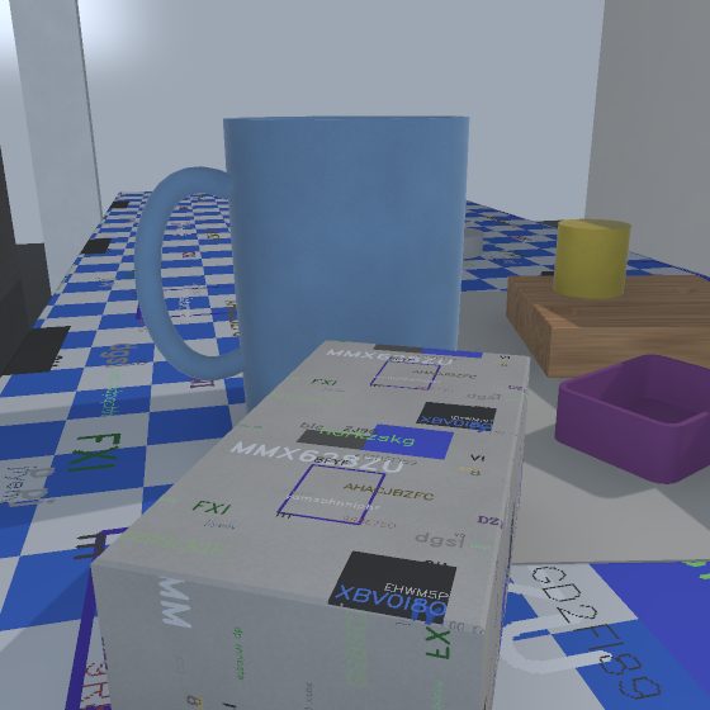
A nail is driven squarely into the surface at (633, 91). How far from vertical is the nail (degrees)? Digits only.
90
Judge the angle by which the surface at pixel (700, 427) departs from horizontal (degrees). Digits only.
90
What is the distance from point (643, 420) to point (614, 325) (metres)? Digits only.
0.108
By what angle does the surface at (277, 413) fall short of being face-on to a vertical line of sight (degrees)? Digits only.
0
